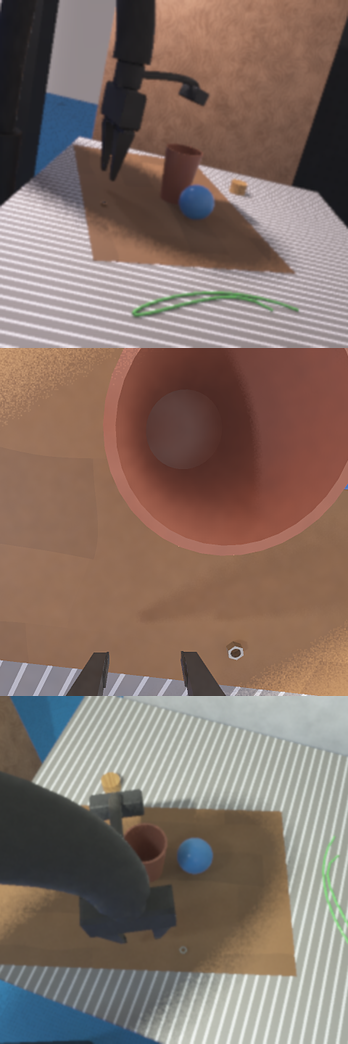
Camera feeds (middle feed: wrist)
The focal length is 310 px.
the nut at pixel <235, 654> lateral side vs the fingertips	Right.
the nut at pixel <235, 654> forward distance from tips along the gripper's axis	0.03 metres.
